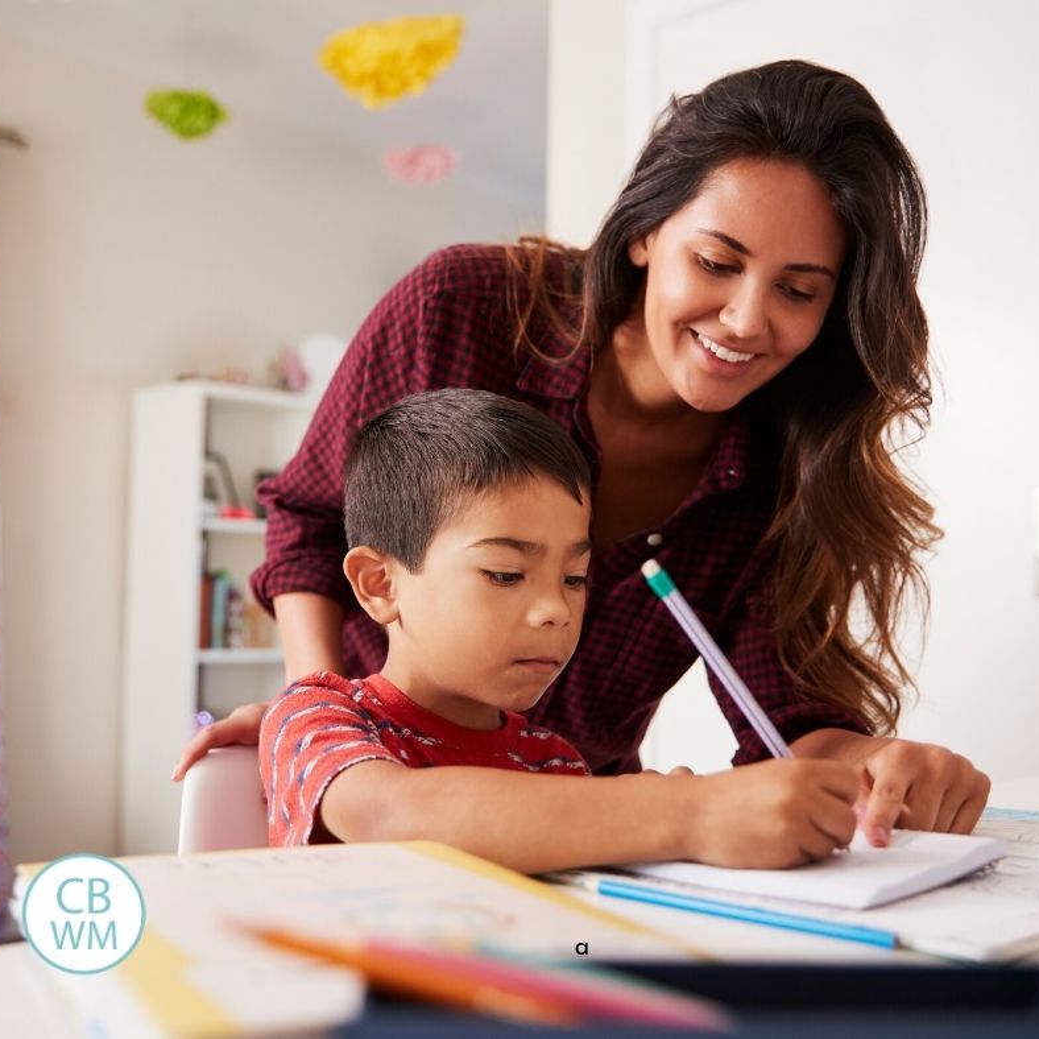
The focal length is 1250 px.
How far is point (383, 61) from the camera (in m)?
3.25
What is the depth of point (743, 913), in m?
0.59
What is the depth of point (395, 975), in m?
0.29
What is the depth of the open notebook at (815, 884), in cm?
65.3
